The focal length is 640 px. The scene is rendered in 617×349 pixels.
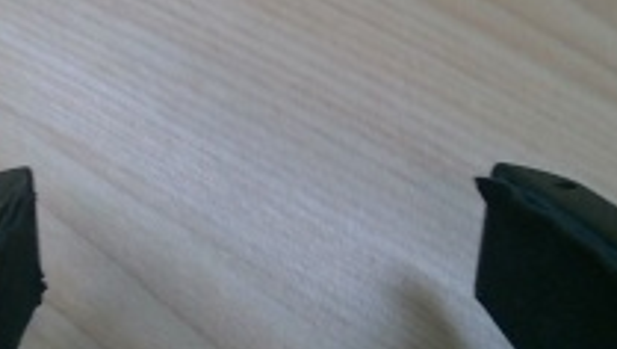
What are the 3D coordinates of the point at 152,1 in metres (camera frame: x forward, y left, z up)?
(0.140, 0.035, 0.039)

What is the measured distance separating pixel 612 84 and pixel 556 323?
0.081 m

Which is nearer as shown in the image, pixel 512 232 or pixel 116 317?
pixel 512 232

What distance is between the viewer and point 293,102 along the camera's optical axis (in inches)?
5.27

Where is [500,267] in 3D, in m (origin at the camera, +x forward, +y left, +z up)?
(0.093, -0.026, -0.013)

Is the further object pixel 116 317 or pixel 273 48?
pixel 273 48

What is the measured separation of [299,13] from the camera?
0.144 m

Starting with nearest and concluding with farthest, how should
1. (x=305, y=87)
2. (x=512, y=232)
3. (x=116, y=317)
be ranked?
1. (x=512, y=232)
2. (x=116, y=317)
3. (x=305, y=87)

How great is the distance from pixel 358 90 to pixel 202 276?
5.1cm

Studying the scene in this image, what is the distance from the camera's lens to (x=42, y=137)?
0.401 feet

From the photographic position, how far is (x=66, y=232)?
11.5 centimetres

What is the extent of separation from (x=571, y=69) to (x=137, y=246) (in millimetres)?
99

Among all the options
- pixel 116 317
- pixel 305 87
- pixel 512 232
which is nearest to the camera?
pixel 512 232

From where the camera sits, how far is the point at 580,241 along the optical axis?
77mm

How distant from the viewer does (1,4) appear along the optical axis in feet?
0.442

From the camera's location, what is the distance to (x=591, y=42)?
0.150 m

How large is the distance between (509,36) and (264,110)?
58 millimetres

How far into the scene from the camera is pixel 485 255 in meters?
0.096

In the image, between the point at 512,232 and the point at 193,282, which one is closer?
the point at 512,232

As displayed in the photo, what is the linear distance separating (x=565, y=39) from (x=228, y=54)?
74mm

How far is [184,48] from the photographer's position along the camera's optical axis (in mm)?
136

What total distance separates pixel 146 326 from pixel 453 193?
0.063 m

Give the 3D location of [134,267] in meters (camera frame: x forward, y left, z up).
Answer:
(0.114, 0.032, -0.017)
